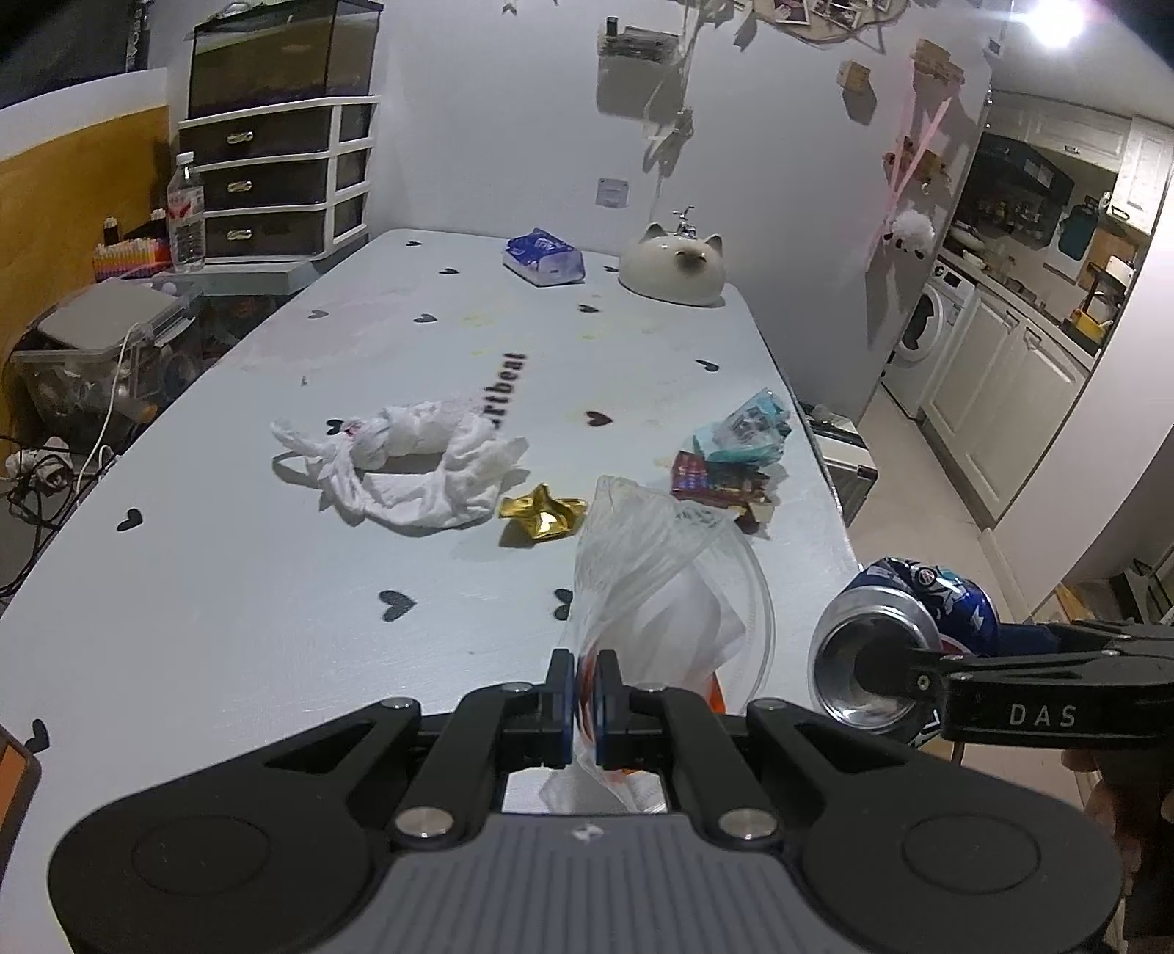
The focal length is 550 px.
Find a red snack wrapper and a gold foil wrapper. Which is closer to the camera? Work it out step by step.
Red snack wrapper: at (715, 483), depth: about 46.1 cm
Gold foil wrapper: at (541, 511), depth: about 40.9 cm
Depths: 40.9 < 46.1
Closer: gold foil wrapper
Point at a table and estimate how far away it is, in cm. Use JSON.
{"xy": [219, 557], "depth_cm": 33.8}
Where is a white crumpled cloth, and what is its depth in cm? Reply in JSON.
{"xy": [412, 470], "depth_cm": 43.5}
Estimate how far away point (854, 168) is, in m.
0.768
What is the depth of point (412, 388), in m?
0.526
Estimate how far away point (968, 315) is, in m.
1.990
